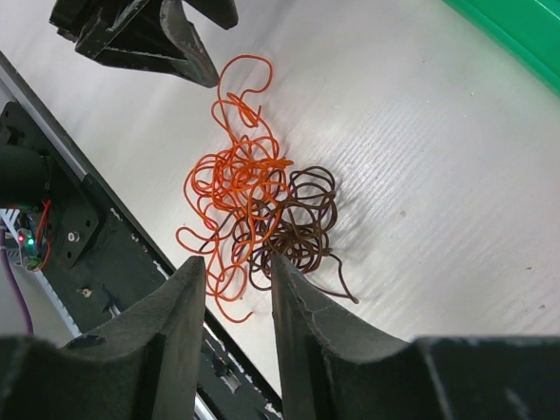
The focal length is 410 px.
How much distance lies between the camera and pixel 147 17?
202 millimetres

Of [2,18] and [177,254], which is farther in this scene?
[2,18]

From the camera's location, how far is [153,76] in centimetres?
34.5

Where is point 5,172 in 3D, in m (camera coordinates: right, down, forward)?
(-0.241, -0.033, 0.338)

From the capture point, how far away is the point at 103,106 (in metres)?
0.37

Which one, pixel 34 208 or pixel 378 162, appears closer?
pixel 378 162

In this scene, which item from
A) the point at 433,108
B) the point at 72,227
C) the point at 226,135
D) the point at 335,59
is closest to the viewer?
the point at 433,108

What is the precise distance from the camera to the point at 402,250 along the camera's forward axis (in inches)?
10.14

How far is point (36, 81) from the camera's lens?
414 mm

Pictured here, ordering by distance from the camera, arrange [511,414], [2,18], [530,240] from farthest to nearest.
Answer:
[2,18]
[530,240]
[511,414]

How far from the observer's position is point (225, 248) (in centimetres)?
31.0

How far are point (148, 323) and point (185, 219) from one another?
0.25 metres

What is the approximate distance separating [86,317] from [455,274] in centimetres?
31.2

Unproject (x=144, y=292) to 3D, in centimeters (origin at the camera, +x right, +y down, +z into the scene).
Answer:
(-11.6, 7.0, 34.1)

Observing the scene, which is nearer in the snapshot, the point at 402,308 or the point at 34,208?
the point at 402,308

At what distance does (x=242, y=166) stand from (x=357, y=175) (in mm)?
81

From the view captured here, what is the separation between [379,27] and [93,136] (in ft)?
0.87

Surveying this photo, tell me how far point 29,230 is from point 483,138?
1.340ft

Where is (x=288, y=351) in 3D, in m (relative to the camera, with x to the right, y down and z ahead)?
(0.002, 0.034, 0.100)

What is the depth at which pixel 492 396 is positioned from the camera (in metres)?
0.03

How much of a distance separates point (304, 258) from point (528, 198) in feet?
0.43

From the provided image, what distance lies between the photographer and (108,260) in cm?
35.9

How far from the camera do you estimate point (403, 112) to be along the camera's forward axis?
10.21 inches
